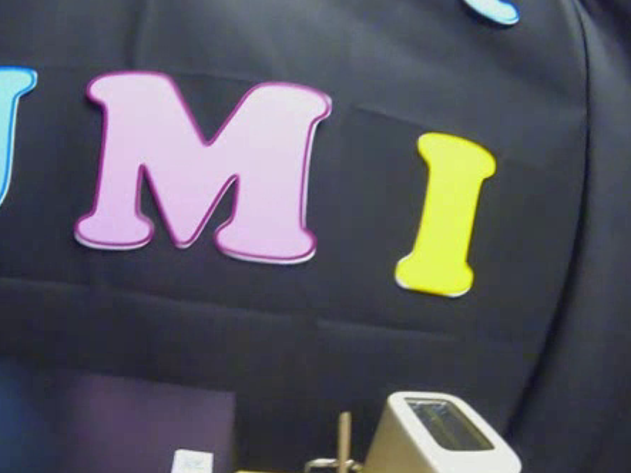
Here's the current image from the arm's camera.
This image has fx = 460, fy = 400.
Compare the depth of the surface at x=22, y=324 and the surface at x=412, y=349. Which is farther?

surface at x=412, y=349

Is the surface at x=473, y=305 less than 50 centimetres from the camera? Reply YES or NO.

NO.

Guess how far the surface at x=372, y=329 is from the lens. (in cm) Digits only.

78.7

How far off is the surface at x=272, y=388 from whoever took this picture (cm)? Digits only.

74.9

In this photo, does the surface at x=296, y=63 lie less than 150 centimetres from the point the shot was taken from? Reply YES or NO.

YES.

Could you tell me how far apart the surface at x=473, y=305 and the surface at x=412, y=349 really are (cm)? Digits only.

15.8

How far back from the lens is the surface at x=118, y=81 (cm)? Digits only.

65.3

In three-dimensional space, how far apart are the surface at x=372, y=329 and the surface at x=22, y=324 (cm)? Digits only.

60.5

